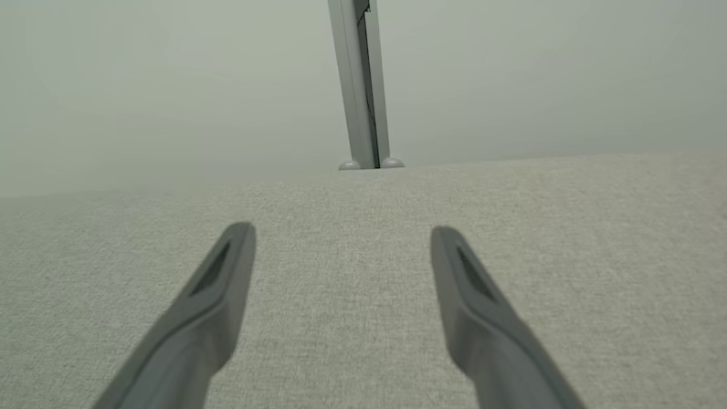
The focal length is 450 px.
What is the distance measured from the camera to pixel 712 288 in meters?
0.242

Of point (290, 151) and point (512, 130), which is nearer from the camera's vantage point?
point (512, 130)

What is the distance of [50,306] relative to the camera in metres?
0.291

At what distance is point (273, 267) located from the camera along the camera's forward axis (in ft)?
0.982

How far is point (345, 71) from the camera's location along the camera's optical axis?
27.04 inches

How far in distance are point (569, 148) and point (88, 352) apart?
26.45 inches

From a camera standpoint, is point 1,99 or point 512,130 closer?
point 512,130

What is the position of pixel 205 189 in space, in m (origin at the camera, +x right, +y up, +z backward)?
(-0.161, 0.016, -0.449)

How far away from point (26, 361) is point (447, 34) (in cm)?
60.2

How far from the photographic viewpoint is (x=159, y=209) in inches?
16.21

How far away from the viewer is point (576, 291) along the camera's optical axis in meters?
0.251

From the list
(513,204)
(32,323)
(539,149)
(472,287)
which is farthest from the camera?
(539,149)

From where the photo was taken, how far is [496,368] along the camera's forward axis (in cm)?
7.3

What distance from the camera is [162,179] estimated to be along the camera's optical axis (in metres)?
0.831

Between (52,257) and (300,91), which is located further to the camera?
(300,91)

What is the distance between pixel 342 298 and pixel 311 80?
0.507 meters

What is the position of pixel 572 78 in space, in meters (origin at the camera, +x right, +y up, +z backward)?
(0.294, 0.179, -0.643)

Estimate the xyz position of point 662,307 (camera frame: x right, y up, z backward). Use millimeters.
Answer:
(156, -54, -235)

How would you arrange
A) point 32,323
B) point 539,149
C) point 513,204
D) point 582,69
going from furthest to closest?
point 539,149 > point 582,69 > point 513,204 > point 32,323

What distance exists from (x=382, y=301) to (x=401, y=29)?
0.494m

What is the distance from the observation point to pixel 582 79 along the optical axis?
0.642 meters

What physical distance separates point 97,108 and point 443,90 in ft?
1.964
